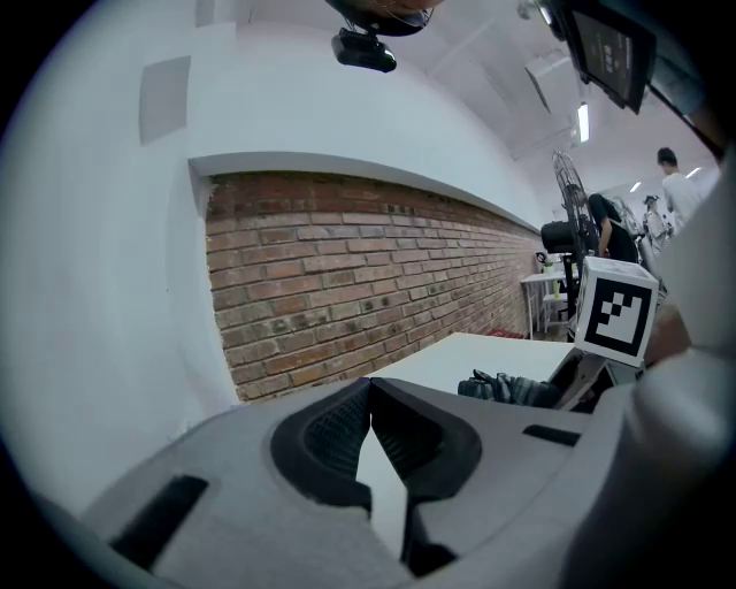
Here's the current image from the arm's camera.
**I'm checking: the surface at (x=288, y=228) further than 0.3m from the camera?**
Yes

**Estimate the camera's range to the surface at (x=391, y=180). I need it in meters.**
The surface at (x=391, y=180) sits about 0.68m away.

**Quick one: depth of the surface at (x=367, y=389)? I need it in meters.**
Estimated at 0.10m.

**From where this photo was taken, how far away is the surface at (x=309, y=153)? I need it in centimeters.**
Its depth is about 44cm.

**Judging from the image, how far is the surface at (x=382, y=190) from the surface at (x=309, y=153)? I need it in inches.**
About 16in, straight-line.

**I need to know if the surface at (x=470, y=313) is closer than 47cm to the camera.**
No

